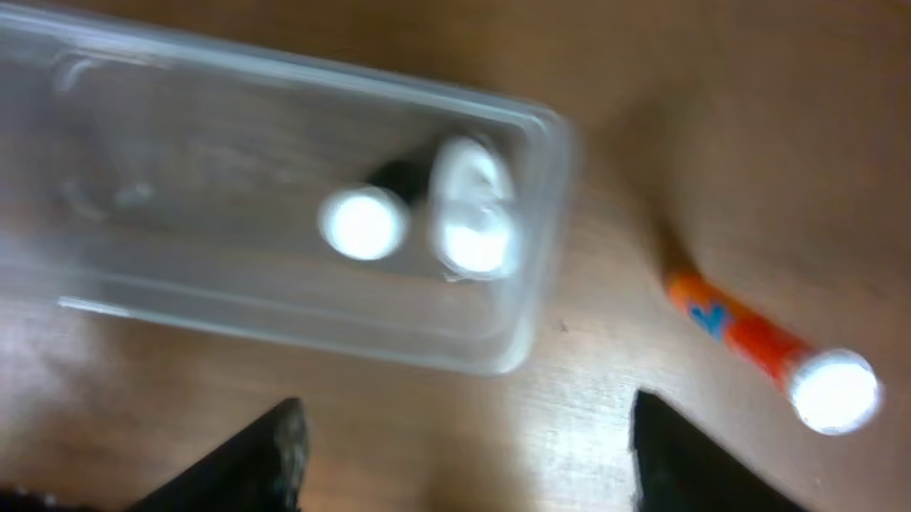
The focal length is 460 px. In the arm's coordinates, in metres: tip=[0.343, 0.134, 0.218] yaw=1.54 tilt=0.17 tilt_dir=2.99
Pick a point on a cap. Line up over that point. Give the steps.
Cap: pixel (833, 388)
Where the gripper would land: (447, 260)
Error right in the picture ≈ 0.168 m
Error up in the picture ≈ -0.048 m
Picture right, in the arm's axes = (cos(yaw), sin(yaw)) = (cos(1.54), sin(1.54)) = (0.031, 1.000)
Picture up, in the arm's axes = (-sin(yaw), cos(yaw)) = (-1.000, 0.031)
Move = error right · picture right + error up · picture up = 0.168 · (0.031, 1.000) + (-0.048) · (-1.000, 0.031) = (0.053, 0.167) m
Goal = tip + move = (0.343, 0.134) + (0.053, 0.167) = (0.396, 0.301) m
Distance to move = √(0.053² + 0.167²) = 0.175 m
Lined up to begin with (within 0.02 m)? 0.175 ≥ 0.02, so no
